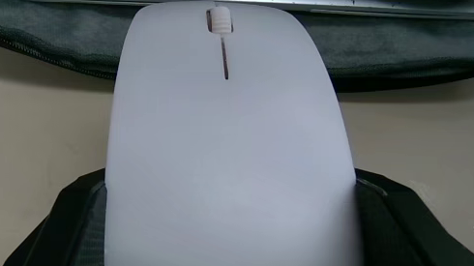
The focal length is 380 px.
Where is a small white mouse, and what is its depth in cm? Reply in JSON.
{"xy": [233, 238], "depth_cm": 7.3}
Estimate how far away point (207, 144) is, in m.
0.082
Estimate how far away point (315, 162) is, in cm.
8.2
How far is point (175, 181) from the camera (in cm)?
7.8
